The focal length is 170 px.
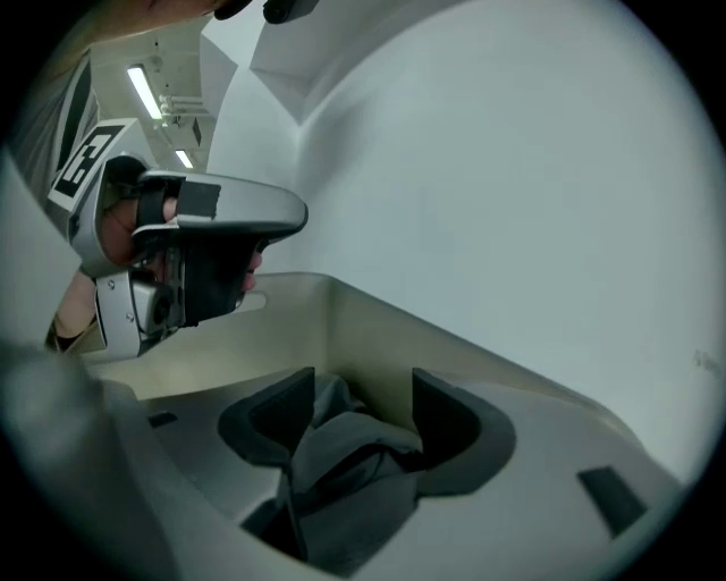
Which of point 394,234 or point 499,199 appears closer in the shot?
point 499,199

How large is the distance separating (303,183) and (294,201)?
267 millimetres

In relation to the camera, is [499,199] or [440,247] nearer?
[499,199]

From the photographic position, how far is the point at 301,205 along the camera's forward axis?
96 millimetres

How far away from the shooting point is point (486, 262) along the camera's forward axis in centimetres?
9.3

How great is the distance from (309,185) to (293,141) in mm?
171

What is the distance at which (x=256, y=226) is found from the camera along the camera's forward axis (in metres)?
0.08

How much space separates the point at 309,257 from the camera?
0.973 ft

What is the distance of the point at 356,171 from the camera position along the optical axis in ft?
0.56

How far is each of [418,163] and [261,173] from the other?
1.144 feet

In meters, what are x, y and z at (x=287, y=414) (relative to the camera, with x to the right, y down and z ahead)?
(-0.035, 0.058, 0.064)

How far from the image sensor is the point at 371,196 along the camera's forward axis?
0.527 feet

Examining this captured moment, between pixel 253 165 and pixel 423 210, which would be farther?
pixel 253 165

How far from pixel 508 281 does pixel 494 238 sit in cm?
2.8

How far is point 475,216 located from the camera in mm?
94

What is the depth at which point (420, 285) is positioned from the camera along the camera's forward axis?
0.13 metres

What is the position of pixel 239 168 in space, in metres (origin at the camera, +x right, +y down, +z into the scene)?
(-0.256, -0.249, 0.266)
